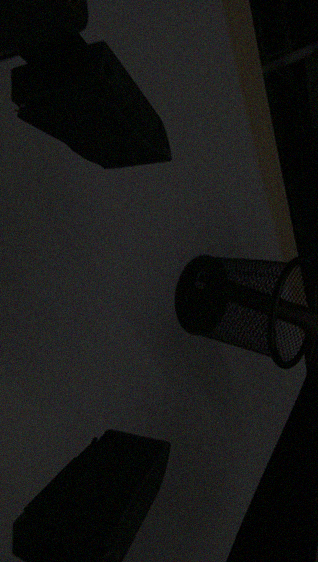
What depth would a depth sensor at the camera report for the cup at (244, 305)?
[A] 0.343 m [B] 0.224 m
[B] 0.224 m
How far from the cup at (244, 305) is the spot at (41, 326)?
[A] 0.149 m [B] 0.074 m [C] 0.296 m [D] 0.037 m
[A] 0.149 m
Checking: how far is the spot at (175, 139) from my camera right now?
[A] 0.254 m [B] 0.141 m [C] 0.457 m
[A] 0.254 m
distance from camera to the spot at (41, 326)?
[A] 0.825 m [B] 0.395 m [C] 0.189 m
[C] 0.189 m
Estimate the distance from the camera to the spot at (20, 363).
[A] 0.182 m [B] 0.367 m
[A] 0.182 m
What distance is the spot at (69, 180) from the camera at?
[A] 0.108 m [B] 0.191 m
[B] 0.191 m
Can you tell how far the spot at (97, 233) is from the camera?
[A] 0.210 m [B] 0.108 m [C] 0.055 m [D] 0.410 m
[A] 0.210 m
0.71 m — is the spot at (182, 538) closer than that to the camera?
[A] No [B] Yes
[B] Yes
